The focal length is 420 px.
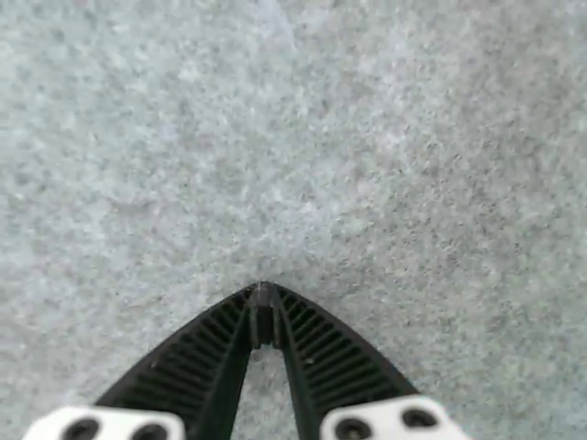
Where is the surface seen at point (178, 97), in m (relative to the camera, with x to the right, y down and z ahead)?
(-0.026, -0.029, 0.104)

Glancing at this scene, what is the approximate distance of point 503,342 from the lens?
0.419 feet

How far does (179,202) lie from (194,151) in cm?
1.4

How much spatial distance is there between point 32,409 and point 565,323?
0.524 ft

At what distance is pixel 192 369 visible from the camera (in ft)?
0.289

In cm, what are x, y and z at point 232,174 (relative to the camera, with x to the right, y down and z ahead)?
(-1.3, -1.1, 10.9)

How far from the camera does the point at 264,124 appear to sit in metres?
0.107

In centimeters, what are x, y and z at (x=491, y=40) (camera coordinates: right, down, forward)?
(5.3, -4.5, 10.7)

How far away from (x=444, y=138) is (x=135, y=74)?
0.081 m

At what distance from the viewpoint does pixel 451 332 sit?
12.5 centimetres

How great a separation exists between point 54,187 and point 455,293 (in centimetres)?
11.3

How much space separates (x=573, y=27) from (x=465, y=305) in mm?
80

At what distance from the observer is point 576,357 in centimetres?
13.1

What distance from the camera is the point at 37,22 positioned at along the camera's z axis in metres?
0.098

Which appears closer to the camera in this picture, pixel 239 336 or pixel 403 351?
pixel 239 336

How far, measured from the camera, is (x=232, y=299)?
4.34 inches

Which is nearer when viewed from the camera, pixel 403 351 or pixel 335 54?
pixel 335 54

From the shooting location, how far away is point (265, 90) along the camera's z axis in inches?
4.13

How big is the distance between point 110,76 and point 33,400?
0.092m

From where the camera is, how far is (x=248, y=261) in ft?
0.375
